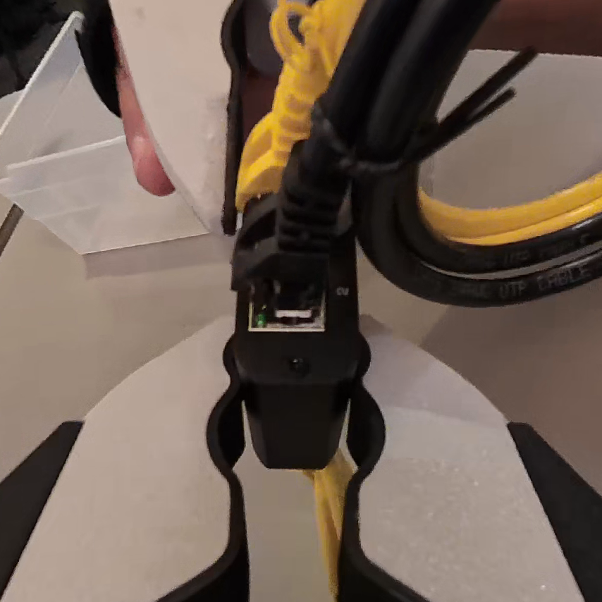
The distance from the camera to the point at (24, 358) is forty-four centimetres.
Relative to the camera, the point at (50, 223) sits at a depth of forty-six centimetres.
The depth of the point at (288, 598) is twenty-six centimetres.
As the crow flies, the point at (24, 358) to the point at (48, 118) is twenty centimetres.
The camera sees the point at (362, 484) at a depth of eight centimetres.
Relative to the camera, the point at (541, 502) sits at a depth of eight centimetres.
